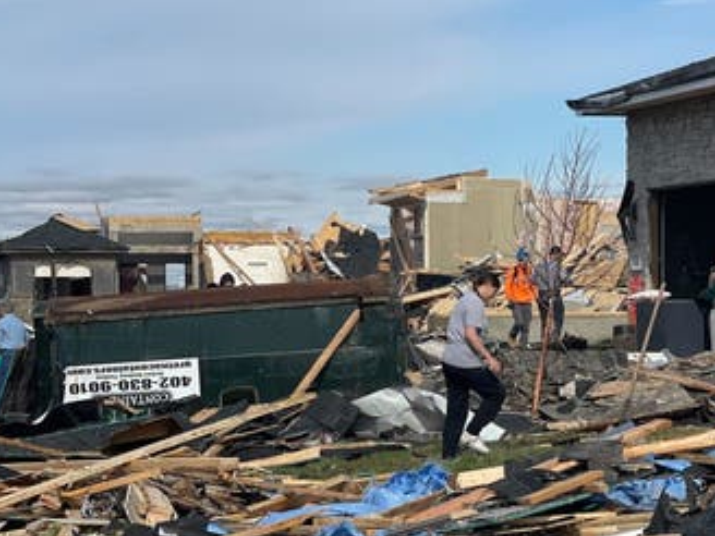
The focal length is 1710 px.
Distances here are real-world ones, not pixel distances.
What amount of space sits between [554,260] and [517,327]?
1.73 m

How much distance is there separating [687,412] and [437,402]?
2.79 meters

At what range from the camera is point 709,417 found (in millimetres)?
15508

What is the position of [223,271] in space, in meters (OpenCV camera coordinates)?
(-4.11, 0.10, 53.28)

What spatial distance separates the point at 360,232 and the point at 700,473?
136ft

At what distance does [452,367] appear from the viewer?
1434 cm

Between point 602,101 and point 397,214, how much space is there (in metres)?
22.0

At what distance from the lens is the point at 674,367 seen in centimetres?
1836

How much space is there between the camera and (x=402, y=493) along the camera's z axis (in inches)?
447

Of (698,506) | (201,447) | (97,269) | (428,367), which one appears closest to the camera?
(698,506)

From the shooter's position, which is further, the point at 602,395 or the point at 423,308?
the point at 423,308

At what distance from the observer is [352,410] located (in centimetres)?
1679

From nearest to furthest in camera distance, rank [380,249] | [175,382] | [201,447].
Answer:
[201,447] < [175,382] < [380,249]

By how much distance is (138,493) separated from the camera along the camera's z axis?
11.9 m

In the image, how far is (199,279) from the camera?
5152 cm

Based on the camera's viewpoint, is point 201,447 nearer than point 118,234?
Yes

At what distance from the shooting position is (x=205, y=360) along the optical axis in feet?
62.6

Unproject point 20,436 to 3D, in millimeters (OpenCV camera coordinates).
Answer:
(-3319, 1668, 17308)

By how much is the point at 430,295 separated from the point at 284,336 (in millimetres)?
4621

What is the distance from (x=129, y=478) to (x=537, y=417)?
18.5 feet

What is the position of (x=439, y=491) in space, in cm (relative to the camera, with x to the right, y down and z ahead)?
(53, 145, 1117)

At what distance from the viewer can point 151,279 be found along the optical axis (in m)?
52.2
